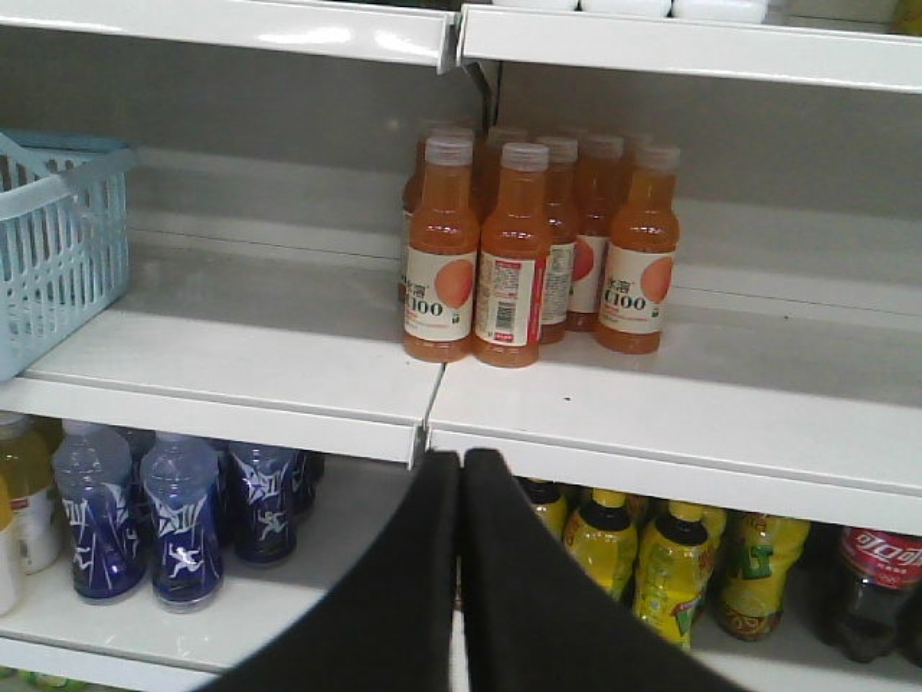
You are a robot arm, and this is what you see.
I'm about to grab the red-labelled bottle @ x=516, y=231. How wide is it, in cm? Digits only.
5.8
How much distance separates the camera from the red-labelled bottle @ x=516, y=231, in cm? Digits only.
61.2
Could you figure out which of the basket and the red label @ x=888, y=558 is farther away?
red label
How big is the red-labelled bottle @ x=516, y=231 along its longest side, in cm? Digits only.
19.7
